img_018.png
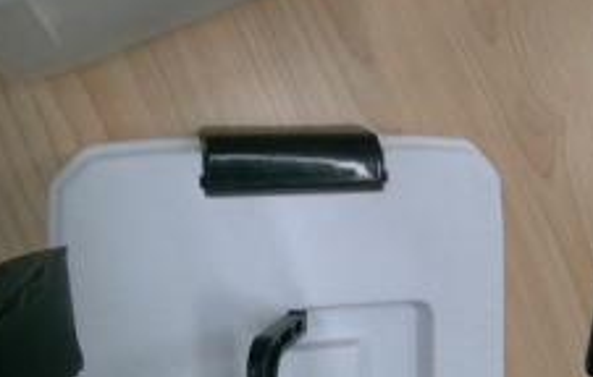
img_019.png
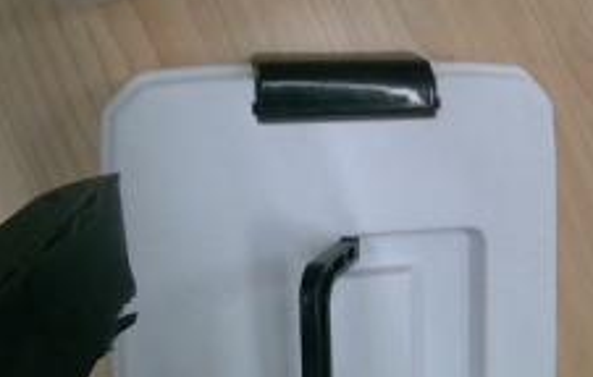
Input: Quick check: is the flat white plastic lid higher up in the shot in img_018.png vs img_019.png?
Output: no
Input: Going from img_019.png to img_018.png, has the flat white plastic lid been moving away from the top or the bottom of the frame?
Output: the top
